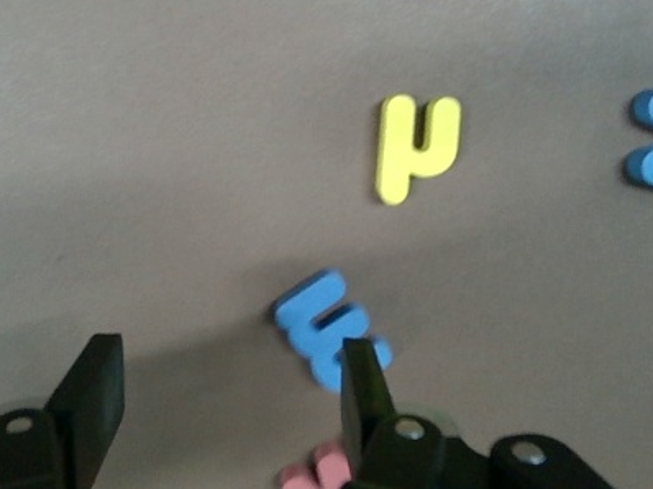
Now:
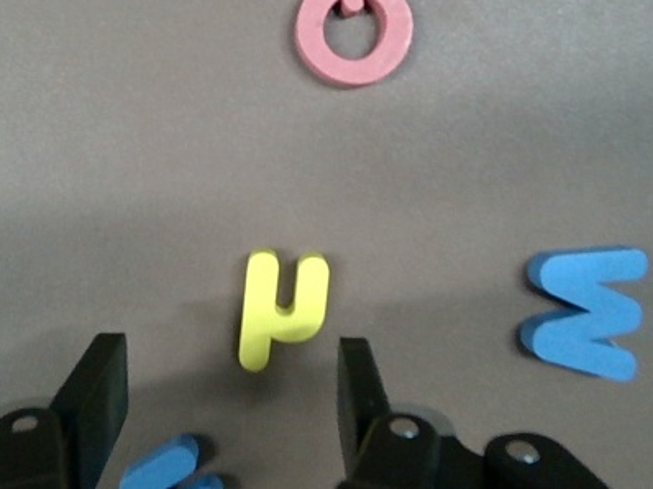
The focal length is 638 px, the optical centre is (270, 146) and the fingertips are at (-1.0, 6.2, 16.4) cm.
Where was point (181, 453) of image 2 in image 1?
[330, 280]
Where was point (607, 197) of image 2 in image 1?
out of view
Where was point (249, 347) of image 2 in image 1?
[389, 182]
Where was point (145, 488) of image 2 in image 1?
[303, 312]
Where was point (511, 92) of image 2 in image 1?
out of view
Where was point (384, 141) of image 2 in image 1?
out of view
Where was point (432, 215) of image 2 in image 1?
[547, 60]
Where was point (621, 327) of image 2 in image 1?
out of view
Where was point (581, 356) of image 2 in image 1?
out of view
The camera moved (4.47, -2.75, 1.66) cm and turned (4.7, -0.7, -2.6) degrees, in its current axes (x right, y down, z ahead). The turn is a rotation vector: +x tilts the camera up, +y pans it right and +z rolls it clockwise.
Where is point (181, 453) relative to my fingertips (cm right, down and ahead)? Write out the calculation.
Same point in image 1: (330, 280)
Lens distortion: small
With the camera's turn undone = (330, 280) rotated by (-4.7, 0.7, 2.6) degrees = (332, 339)
Shift in x = 332 − 181 = 151 px
Pixels from centre = 332 − 270 = 62 px
Depth = (focal length × move right − pixels from centre × move ahead) / shift = (638 × 4.47 − 62 × 1.66) / 151 = (2851.86 − 102.92) / 151 = 2748.94 / 151 = 18.2 cm
Right of the camera = (x − centre x) × depth / focal length = (181 − 270) × 18.2 / 638 = -2.5 cm
Down from the camera = (y − centre y) × depth / focal length = (453 − 146) × 18.2 / 638 = 8.8 cm
From the fingertips = (right, down, depth) − fingertips = (-2.5, 8.8, 18.2) − (-1.0, 6.2, 16.4) = (-1.5, 2.6, 1.8) cm
If I closed now, would that point be between the fingertips? no
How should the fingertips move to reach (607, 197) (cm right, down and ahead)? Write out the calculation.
Same point in image 1: out of view, so can't triangulate
Estimated depth ≈ 19.0 cm
Right of the camera = (x − centre x) × depth / focal length = (607 − 270) × 19.0 / 638 = 10.0 cm
Down from the camera = (y − centre y) × depth / focal length = (197 − 146) × 19.0 / 638 = 1.5 cm
From the fingertips = (right, down, depth) − fingertips = (10.0, 1.5, 19.0) − (-1.0, 6.2, 16.4) = (11.0, -4.7, 2.6) cm
If I closed now, would that point be between the fingertips? no
